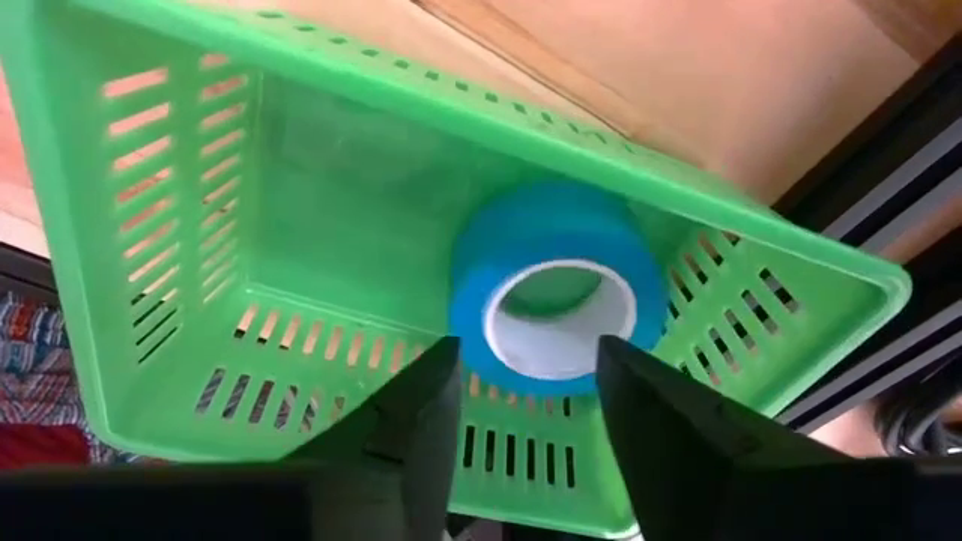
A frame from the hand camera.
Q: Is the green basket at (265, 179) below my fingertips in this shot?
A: No.
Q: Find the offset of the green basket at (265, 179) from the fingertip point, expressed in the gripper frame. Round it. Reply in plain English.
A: To get to the green basket: 0.07 m left, 0.03 m up and 0.04 m forward.
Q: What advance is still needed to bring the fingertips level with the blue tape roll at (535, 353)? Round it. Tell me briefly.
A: 0.03 m ahead.
